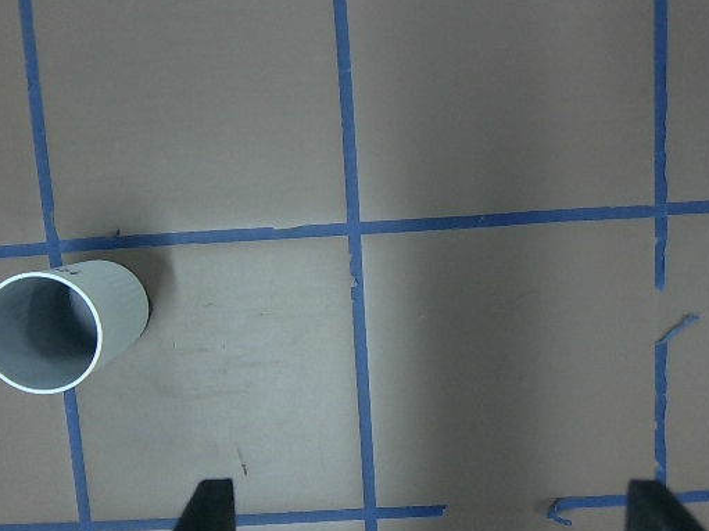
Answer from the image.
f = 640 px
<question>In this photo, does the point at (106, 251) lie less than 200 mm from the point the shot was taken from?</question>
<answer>No</answer>
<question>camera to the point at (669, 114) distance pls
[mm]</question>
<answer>From the lens, the point at (669, 114) is about 479 mm away.</answer>
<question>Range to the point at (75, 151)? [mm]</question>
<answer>Seen from the camera, the point at (75, 151) lies at a depth of 505 mm.</answer>
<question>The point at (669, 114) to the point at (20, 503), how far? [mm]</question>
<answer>The vector from the point at (669, 114) to the point at (20, 503) has a length of 611 mm.</answer>
